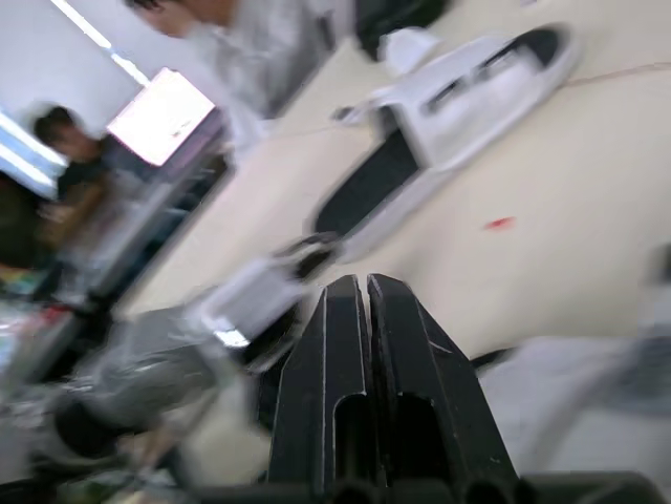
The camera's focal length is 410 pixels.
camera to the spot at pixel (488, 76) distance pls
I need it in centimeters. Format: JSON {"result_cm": 30.0}
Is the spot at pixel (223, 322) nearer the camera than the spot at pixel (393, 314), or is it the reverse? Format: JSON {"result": "spot at pixel (393, 314)"}
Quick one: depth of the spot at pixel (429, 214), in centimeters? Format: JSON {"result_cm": 32.0}
